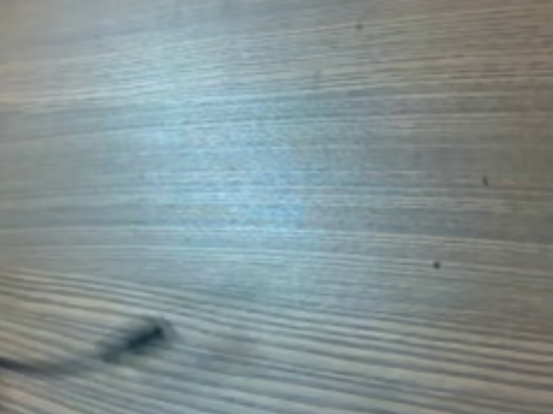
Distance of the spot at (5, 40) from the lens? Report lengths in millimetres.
~543 mm
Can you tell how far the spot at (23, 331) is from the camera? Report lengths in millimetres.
~497 mm
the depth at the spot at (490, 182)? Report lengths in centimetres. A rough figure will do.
~36 cm
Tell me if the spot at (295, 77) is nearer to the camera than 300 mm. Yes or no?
no
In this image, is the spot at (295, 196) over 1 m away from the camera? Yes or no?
no
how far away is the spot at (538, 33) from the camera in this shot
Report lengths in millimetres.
~362 mm
